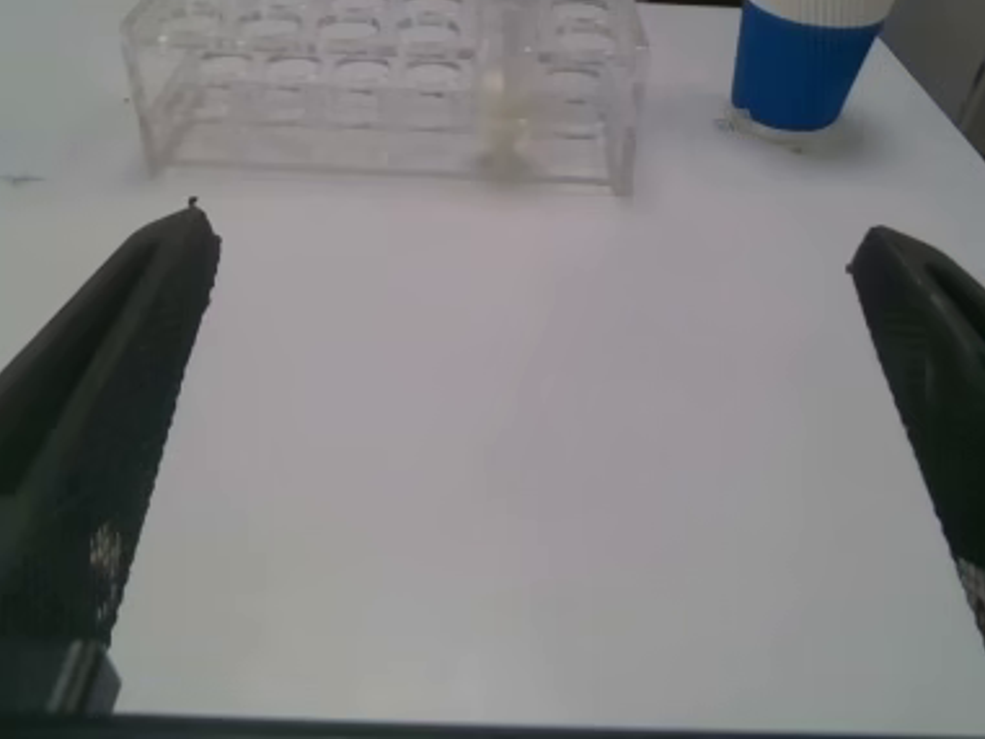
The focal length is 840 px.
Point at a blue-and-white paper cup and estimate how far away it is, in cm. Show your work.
Position in the image: (813, 16)
Edges: (739, 27), (870, 42)
Size in pixels = √((870 − 739)² + (42 − 27)²) = 132 px
Physical size ≈ 6.4 cm
Distance = focal length × physical size / size in pixels = 840 × 6.4 / 132 = 40.7 cm
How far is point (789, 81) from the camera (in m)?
0.435
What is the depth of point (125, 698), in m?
0.226
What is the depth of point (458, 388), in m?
0.313
